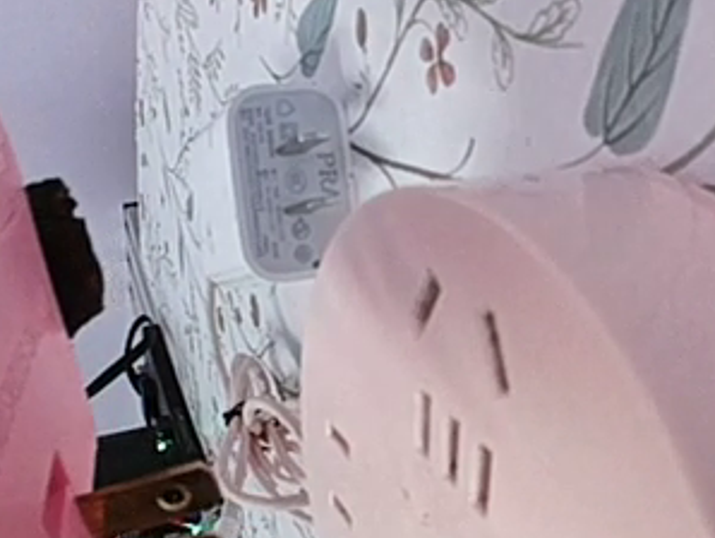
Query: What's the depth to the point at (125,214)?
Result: 59.4cm
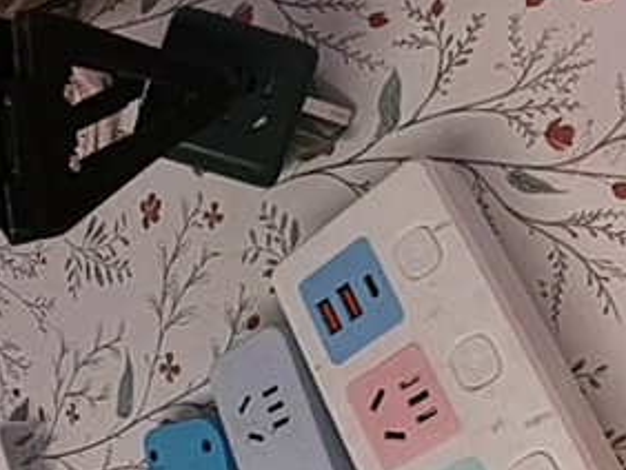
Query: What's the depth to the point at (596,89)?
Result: 24.9cm
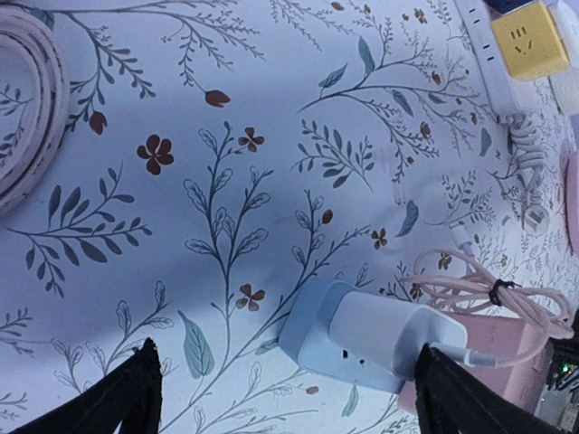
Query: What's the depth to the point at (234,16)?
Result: 14.2cm
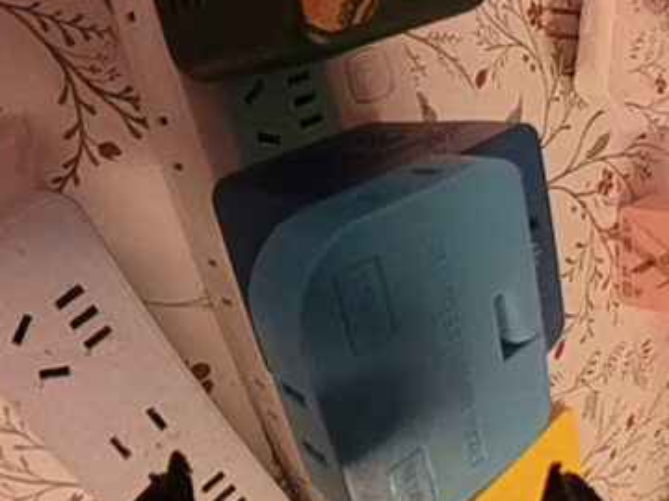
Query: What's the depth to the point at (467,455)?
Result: 11.6cm
